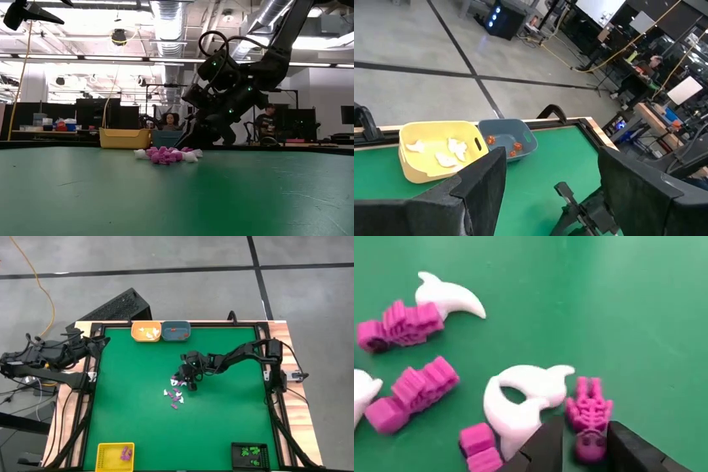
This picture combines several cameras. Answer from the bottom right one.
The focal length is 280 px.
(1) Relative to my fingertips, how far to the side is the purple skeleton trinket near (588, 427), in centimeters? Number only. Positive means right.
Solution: +0.2
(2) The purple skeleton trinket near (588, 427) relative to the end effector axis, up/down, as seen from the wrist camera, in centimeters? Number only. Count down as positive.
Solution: -0.5
